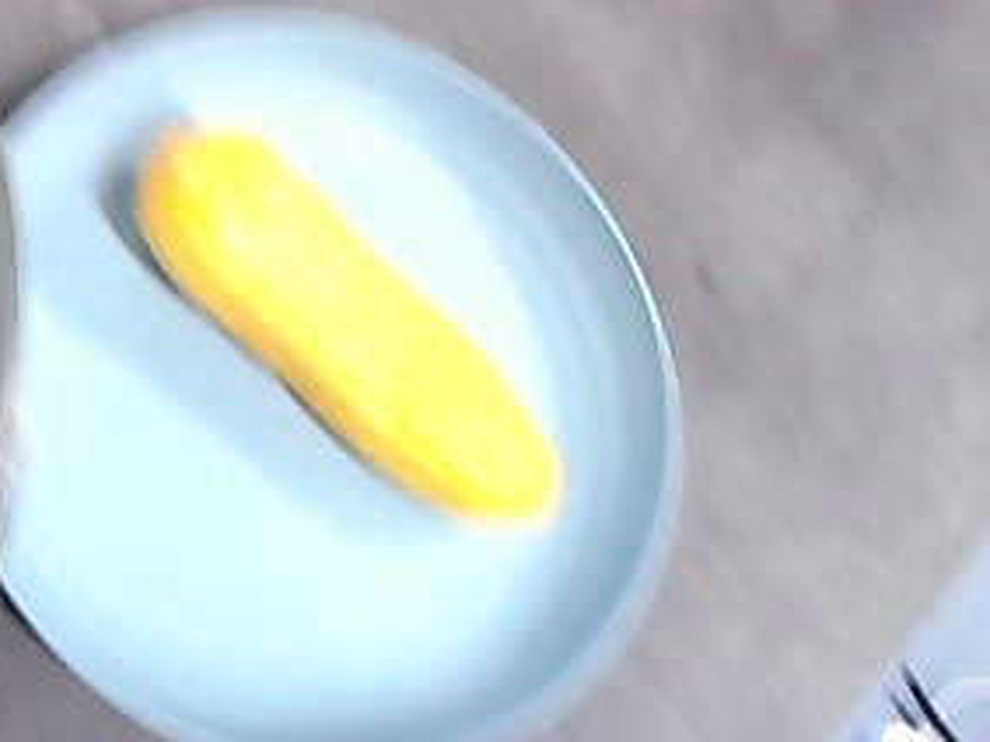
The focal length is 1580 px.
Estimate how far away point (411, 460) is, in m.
0.405
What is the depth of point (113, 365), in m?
0.398
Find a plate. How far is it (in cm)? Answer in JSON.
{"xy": [313, 628], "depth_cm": 40.5}
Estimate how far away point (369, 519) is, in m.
0.415
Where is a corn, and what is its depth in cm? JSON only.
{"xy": [243, 232], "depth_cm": 39.0}
